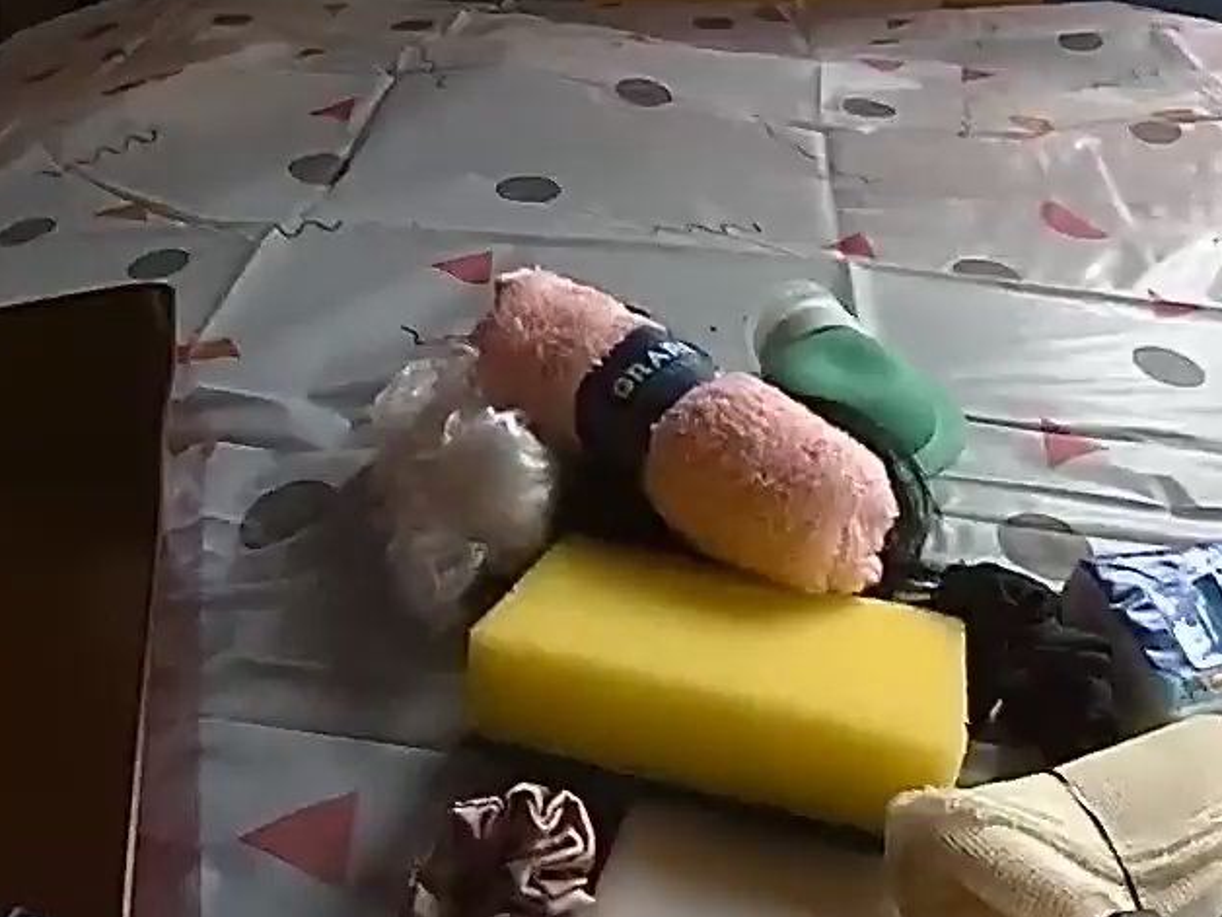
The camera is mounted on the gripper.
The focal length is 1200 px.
### Suppose a leash fixed at the camera lets a toy go as far as the yellow sponge at most. Could the toy get to the green bottle seen at (x=816, y=351)?
no

### The arm sets a ruler down so it separates the yellow sponge from the green bottle seen at (x=816, y=351). Which side of the ruler is the green bottle seen at (x=816, y=351) on in the image, left or right?
right

### If I want to set a napkin beside the green bottle seen at (x=816, y=351) on the side away from the yellow sponge, which side of the green bottle seen at (x=816, y=351) is that in the image, right or left?
right

### Is it false that the yellow sponge is closer to the camera than the green bottle seen at (x=816, y=351)?
no

